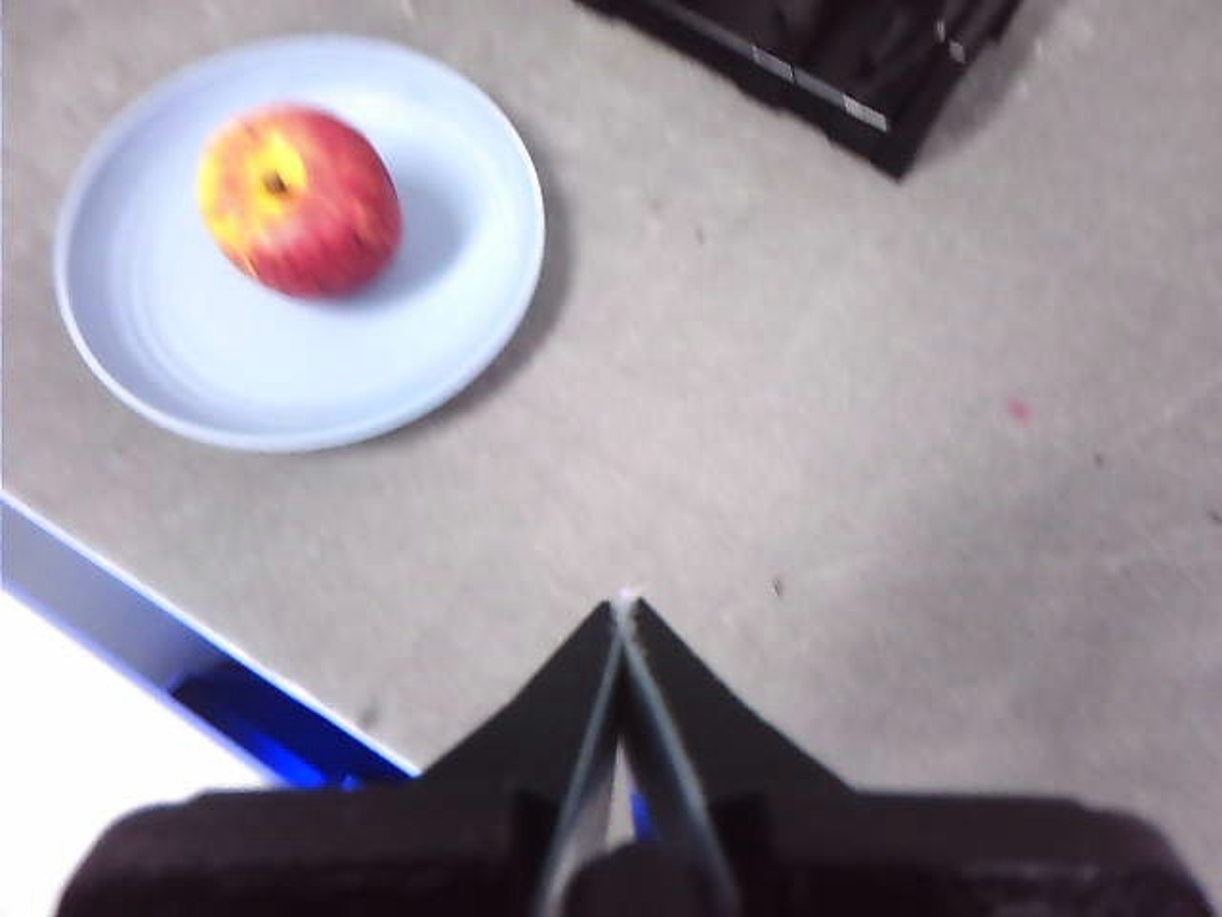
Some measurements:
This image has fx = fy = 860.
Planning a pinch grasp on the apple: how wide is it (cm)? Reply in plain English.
6.7 centimetres or so.
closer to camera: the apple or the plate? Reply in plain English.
The apple is nearer.
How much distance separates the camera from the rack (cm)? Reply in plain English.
Looks like 40.7 centimetres.
